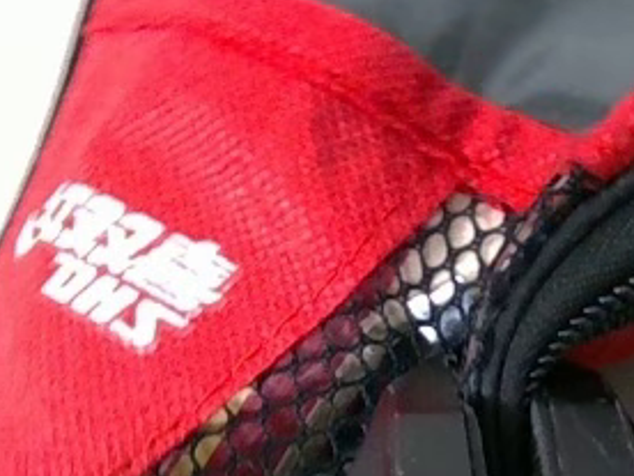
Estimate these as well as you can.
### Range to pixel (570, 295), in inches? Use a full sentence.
Pixel (570, 295) sits 3.1 in from the camera.

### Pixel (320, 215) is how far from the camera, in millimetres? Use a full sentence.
The camera is separated from pixel (320, 215) by 103 mm.

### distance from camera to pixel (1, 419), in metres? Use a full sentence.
The distance between the lens and pixel (1, 419) is 0.112 m.

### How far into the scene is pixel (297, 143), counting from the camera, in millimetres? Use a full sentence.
Pixel (297, 143) has a depth from the camera of 108 mm.

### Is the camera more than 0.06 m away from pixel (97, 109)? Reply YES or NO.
YES.

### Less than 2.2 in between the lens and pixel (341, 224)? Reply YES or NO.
NO.

